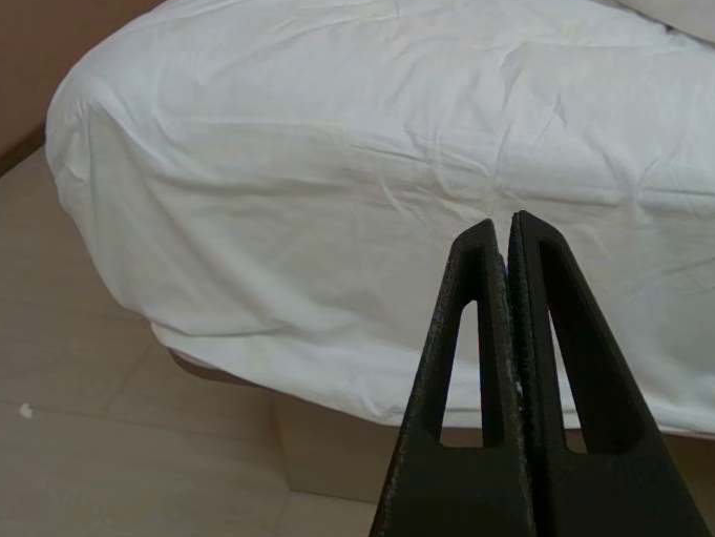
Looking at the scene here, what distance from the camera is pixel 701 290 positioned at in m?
0.49

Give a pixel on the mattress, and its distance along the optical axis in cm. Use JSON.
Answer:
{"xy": [453, 126], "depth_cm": 51.1}

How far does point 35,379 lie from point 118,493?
26.9 centimetres

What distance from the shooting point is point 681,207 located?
467mm

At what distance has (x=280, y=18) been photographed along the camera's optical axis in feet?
2.09

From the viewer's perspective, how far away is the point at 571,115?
50.1 centimetres

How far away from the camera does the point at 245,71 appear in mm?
574

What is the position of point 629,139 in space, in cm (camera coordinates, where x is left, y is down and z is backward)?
(-19.8, -9.4, -47.9)

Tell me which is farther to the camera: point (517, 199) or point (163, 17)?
point (163, 17)

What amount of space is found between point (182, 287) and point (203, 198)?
10.2cm

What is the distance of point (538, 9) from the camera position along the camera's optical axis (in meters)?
0.66

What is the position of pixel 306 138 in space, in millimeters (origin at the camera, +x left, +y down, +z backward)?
(38, -100, -538)

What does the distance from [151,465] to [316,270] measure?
49.4cm

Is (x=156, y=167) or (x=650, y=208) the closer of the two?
(x=650, y=208)

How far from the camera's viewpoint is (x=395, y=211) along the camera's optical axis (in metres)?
0.54

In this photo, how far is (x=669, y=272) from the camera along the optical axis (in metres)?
0.49

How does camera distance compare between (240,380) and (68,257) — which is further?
(68,257)

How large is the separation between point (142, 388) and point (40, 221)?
1.773ft
